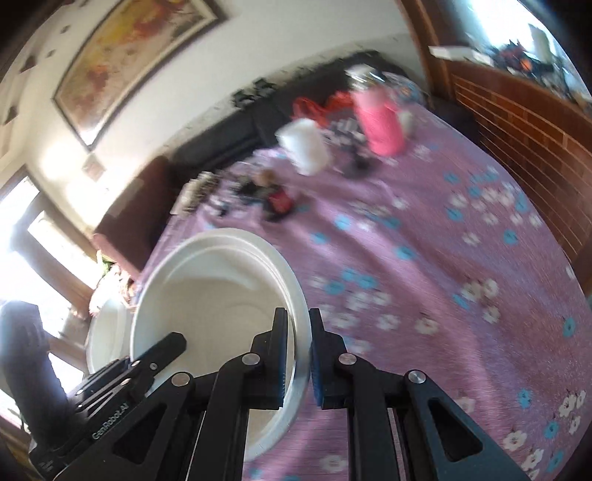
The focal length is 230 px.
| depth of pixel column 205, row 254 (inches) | 6 |
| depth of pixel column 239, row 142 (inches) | 56 |
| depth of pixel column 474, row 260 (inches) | 8 |
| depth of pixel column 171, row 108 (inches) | 55 |
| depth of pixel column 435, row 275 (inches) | 9 |
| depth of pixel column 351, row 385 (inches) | 3 |
